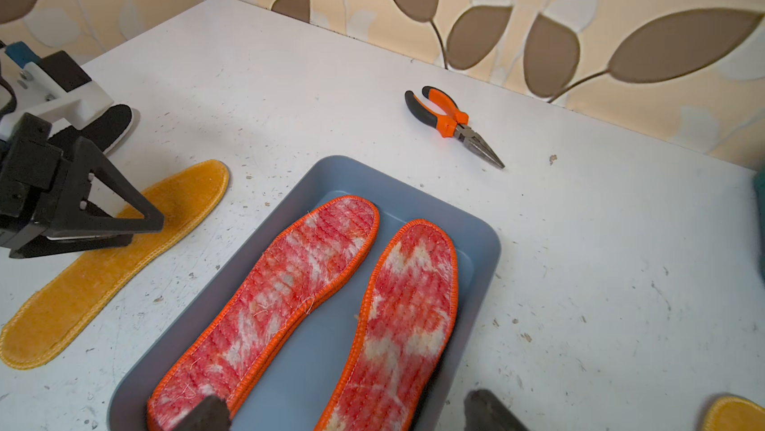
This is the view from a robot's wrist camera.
Tell me: right or left, which way does the orange-yellow insole near 54,315 have to move to be centred across the width of the photo?
right
Please say whether the red-speckled insole near 312,259 appears left or right of the orange-yellow insole near 54,315 in the photo.
right
Would 300 millimeters of travel straight ahead put the fingertips short of the orange-yellow insole near 54,315? Answer yes or no.
no
Would going 300 millimeters forward take the gripper's fingertips beyond the red-speckled insole near 312,259? Answer yes or no.
yes
